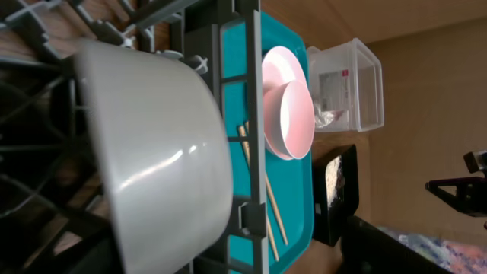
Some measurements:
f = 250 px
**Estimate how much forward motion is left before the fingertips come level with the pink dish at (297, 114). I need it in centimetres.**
33.0

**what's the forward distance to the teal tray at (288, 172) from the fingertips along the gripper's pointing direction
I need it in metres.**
0.307

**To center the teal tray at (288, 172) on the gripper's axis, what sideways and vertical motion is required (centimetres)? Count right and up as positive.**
8.0, -18.3

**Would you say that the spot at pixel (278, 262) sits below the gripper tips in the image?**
yes

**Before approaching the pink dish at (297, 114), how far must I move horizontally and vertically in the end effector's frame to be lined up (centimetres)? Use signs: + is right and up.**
9.1, -8.0

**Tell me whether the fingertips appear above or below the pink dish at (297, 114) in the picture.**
below

